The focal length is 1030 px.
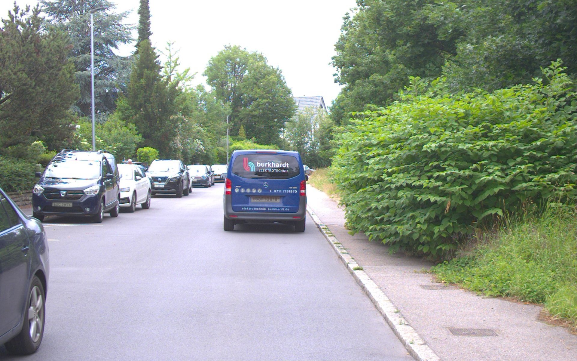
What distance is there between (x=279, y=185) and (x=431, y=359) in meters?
14.4

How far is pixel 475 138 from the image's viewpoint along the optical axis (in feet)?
47.3

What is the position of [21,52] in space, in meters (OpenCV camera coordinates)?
(-7.62, -3.54, 29.55)

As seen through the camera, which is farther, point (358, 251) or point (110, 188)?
point (110, 188)

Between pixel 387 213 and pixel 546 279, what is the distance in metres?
5.92

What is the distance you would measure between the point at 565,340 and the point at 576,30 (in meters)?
9.85

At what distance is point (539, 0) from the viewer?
18526 millimetres

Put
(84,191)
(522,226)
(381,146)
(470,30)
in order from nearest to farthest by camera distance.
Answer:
(522,226) < (381,146) < (470,30) < (84,191)

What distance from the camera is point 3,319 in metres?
7.04

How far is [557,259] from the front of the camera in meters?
11.8

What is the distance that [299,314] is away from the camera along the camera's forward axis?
10713 mm

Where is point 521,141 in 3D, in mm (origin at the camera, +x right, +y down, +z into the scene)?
(3167, -473, 13871)

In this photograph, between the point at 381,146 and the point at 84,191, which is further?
the point at 84,191

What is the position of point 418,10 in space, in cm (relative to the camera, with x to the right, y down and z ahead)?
(360, -451, 2807)

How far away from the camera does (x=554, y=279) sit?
11.3 meters

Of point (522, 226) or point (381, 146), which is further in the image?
point (381, 146)

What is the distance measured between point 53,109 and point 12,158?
7.79 meters

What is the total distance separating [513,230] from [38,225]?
7.62 m

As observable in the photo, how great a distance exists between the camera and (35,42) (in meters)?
29.6

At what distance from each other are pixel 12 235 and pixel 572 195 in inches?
330

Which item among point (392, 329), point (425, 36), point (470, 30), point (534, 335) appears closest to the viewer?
point (534, 335)

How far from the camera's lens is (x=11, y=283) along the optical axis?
7162 millimetres

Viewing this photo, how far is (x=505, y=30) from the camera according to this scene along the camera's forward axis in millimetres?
22997
